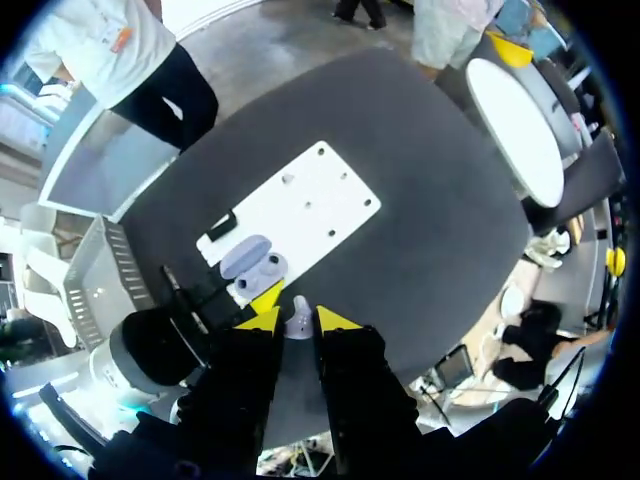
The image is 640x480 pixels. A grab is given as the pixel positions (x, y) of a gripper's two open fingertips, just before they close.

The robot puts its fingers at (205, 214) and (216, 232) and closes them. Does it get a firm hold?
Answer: No

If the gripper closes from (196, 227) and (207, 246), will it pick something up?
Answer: No

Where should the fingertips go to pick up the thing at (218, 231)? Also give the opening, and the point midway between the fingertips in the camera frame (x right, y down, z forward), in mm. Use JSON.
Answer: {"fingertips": [[220, 219], [232, 237]], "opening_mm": 40, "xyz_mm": [-138, -9, 341]}

